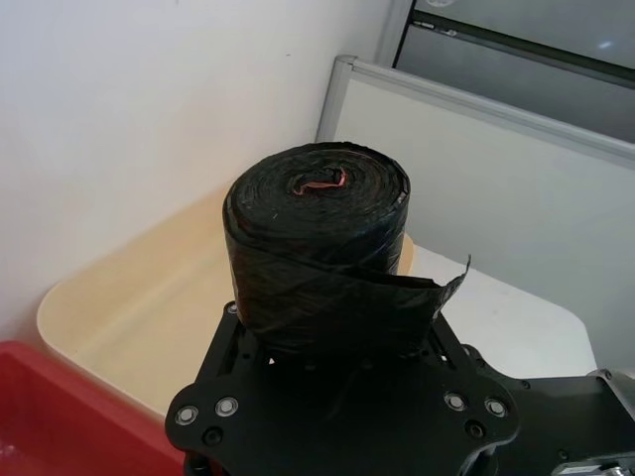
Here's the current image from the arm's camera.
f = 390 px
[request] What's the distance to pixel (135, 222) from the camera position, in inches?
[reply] It's 15.3 in away.
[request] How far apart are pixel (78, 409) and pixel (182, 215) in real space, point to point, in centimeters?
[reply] Close to 26.1 cm.
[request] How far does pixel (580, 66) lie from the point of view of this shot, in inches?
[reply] I'd say 27.3 in.
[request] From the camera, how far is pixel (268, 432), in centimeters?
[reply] Depth: 10.8 cm.
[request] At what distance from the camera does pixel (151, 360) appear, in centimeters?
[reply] 37.6 cm, roughly.
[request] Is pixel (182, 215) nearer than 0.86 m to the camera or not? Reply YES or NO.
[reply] YES.
